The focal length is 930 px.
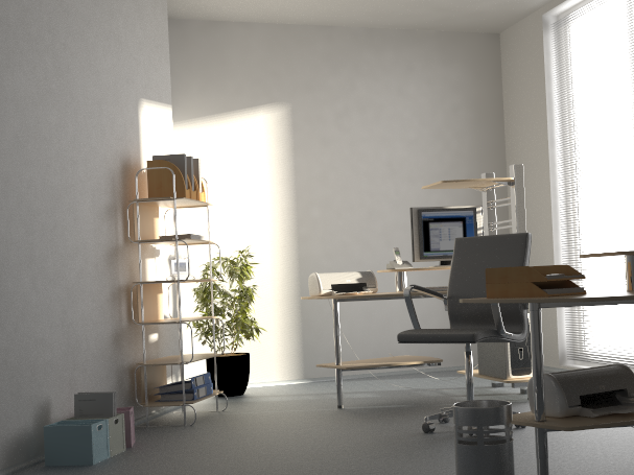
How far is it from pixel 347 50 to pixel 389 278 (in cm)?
197

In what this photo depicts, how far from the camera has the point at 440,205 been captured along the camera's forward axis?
26.5ft

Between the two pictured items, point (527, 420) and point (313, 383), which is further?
point (313, 383)

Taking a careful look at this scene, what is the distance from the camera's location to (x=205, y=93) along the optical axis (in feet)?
25.1

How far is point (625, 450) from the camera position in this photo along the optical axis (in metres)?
4.05

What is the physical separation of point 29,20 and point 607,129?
4204mm

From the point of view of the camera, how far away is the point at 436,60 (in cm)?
815

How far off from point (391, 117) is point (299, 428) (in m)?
3.56

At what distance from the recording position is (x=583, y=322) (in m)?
7.35

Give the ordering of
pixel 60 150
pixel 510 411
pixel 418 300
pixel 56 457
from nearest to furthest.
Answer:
pixel 510 411
pixel 56 457
pixel 60 150
pixel 418 300

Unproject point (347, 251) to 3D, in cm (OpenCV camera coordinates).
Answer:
(26, 12, 785)

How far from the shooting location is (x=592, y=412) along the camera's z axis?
329cm

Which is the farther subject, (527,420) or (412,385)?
(412,385)

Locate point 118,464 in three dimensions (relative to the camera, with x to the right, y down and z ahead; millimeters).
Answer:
(-947, 1088, 4501)

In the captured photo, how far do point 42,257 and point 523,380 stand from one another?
299 centimetres

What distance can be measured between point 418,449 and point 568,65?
161 inches

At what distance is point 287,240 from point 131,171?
2005 millimetres

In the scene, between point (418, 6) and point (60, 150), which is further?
point (418, 6)

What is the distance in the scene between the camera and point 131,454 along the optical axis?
4742 mm

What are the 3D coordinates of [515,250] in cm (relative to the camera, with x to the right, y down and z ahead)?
(110, 7, 505)

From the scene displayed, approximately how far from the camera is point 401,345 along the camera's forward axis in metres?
7.92

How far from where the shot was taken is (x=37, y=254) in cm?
483

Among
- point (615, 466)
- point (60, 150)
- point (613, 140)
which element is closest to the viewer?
point (615, 466)
